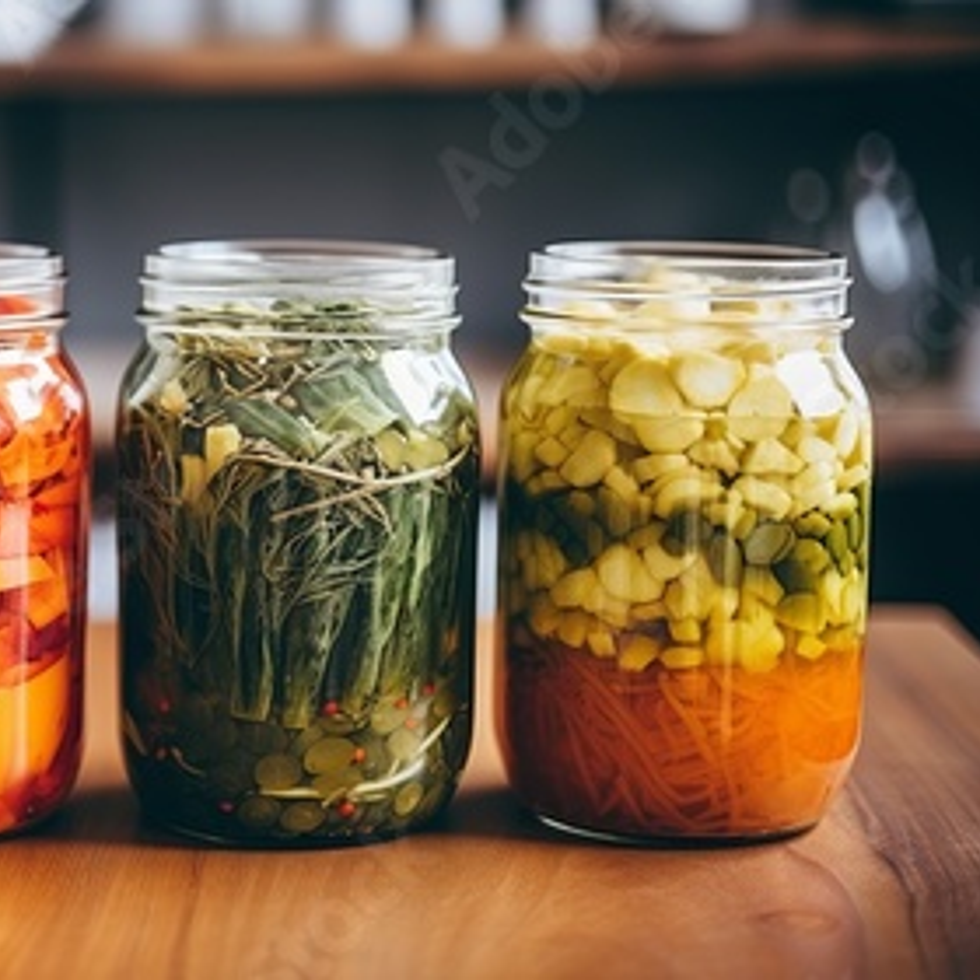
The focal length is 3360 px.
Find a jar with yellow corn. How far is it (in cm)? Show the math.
Location: (680, 544)
Edges: (673, 838), (687, 250)
Size in the image = √((687 - 673)² + (838 - 250)²) = 588 px
Physical size ≈ 16.5 cm
Depth = focal length · physical size / size in the image = 3360 · 16.5 / 588 = 94.3 cm
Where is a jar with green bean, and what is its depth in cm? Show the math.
Location: (299, 544)
Edges: (292, 845), (299, 243)
Size in the image = √((299 - 292)² + (845 - 243)²) = 602 px
Physical size ≈ 16.8 cm
Depth = focal length · physical size / size in the image = 3360 · 16.8 / 602 = 93.8 cm
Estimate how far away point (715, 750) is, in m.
0.946
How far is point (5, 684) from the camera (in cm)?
94.0
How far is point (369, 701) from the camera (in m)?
0.939
